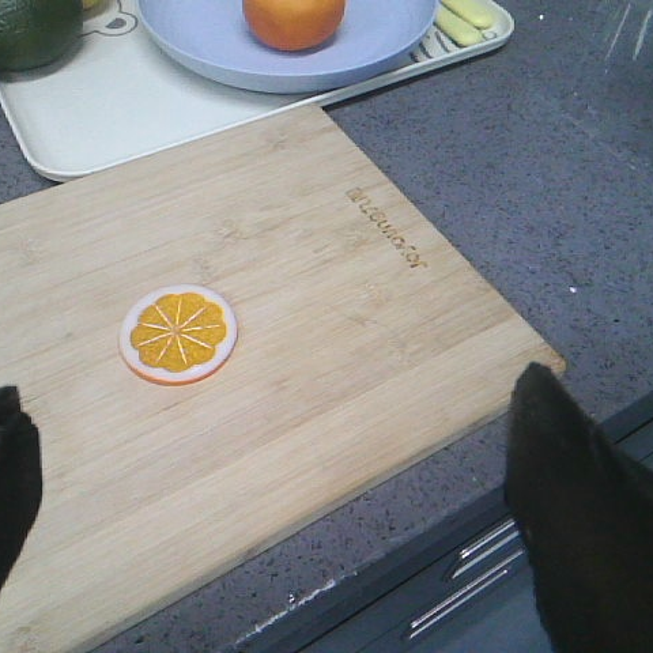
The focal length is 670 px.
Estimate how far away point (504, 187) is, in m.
0.411
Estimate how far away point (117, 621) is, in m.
0.252
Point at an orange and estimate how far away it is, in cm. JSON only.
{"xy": [291, 26], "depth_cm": 46.8}
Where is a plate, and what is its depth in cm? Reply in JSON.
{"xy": [203, 34], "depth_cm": 52.1}
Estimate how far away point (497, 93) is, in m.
0.472
